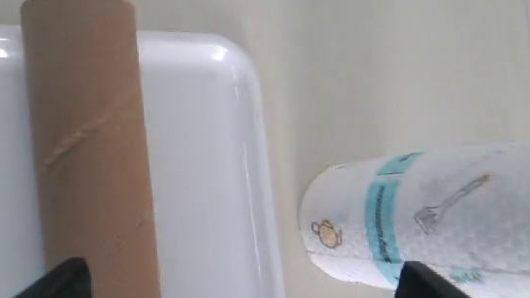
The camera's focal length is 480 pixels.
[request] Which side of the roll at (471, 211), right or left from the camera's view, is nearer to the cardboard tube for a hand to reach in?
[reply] left
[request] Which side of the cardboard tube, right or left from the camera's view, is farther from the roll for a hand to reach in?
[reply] left
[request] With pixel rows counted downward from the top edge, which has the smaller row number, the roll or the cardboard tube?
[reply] the cardboard tube
